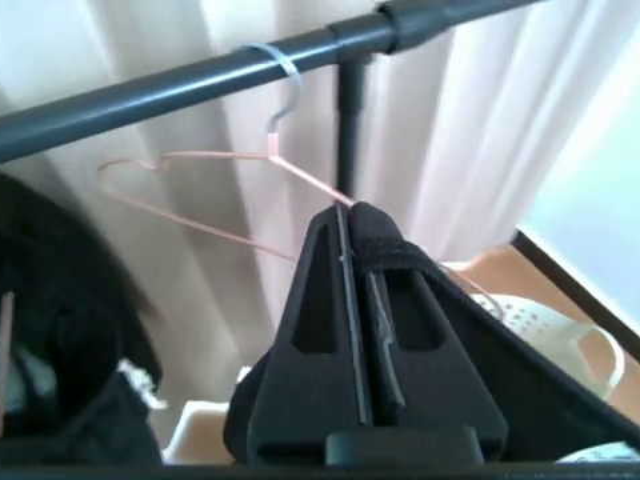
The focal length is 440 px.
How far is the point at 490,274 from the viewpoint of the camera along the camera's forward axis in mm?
1521

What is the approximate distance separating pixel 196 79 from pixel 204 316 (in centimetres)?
70.5

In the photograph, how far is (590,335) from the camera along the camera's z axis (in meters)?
1.02

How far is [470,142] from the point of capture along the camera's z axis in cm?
89.1

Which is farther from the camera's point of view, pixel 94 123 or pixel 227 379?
pixel 227 379

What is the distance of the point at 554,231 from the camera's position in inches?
54.70

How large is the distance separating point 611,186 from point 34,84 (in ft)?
4.22

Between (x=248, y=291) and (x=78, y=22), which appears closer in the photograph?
(x=78, y=22)

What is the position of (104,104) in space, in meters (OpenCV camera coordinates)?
(-0.103, -0.064, 0.205)

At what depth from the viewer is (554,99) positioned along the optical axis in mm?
970

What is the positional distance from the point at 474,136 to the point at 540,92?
181 mm

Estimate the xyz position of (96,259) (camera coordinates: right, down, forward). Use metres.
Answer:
(-0.277, 0.024, 0.534)

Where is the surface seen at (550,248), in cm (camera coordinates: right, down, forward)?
(75.5, 2.8, 143.5)

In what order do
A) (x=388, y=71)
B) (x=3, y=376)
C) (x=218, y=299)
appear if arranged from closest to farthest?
(x=3, y=376)
(x=388, y=71)
(x=218, y=299)

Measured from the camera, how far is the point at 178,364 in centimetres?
93.0

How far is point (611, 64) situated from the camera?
39.34 inches

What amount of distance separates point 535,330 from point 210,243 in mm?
888

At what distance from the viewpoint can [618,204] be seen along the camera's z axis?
1.16 m

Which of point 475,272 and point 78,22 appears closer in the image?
point 78,22

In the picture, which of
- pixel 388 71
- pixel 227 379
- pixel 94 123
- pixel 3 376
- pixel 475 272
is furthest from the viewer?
pixel 475 272

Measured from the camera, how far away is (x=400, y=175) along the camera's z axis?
852 mm

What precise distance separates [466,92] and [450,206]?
365 millimetres

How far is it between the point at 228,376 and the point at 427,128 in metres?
0.78
